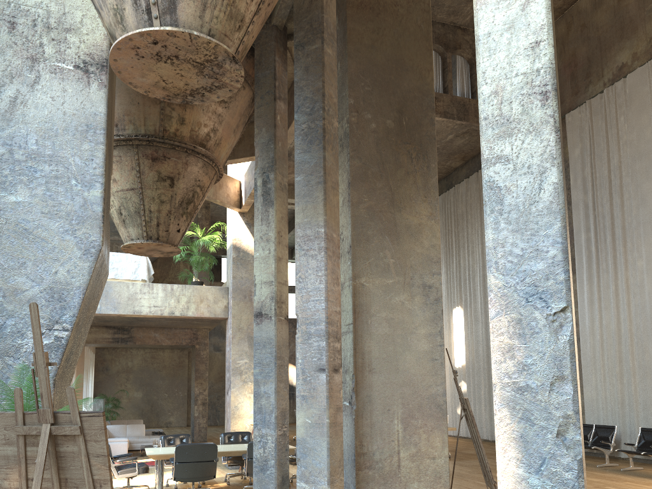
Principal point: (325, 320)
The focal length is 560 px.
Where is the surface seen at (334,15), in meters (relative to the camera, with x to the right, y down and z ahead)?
(0.09, -3.02, 5.55)

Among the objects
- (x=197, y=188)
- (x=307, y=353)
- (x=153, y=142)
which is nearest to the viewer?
(x=307, y=353)

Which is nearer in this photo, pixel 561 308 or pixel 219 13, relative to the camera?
pixel 561 308

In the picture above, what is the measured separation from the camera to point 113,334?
18.4 m

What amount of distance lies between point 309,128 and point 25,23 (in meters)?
2.64

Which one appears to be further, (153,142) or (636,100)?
(636,100)

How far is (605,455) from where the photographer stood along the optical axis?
1168 cm

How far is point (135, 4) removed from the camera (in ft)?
10.5

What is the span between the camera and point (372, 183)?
20.1ft

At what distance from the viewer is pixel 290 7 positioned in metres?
6.85

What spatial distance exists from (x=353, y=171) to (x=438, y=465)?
10.8 feet

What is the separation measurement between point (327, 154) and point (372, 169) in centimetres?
109

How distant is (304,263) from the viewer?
5.09 metres

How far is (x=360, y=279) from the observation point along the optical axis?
5.92 m

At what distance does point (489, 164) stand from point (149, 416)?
26.8 meters

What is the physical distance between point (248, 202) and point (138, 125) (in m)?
4.96

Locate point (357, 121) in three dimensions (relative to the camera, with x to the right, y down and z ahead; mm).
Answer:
(347, -2187, 6153)

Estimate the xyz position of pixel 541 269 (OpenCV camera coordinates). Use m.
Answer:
(0.89, -0.21, 2.31)

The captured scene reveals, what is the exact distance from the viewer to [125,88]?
701 cm

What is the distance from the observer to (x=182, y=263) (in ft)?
93.4

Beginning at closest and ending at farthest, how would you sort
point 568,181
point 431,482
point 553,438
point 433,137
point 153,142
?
point 553,438 < point 431,482 < point 433,137 < point 153,142 < point 568,181

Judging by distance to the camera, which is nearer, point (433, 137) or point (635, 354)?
point (433, 137)

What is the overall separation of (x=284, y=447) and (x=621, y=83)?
11.9 m
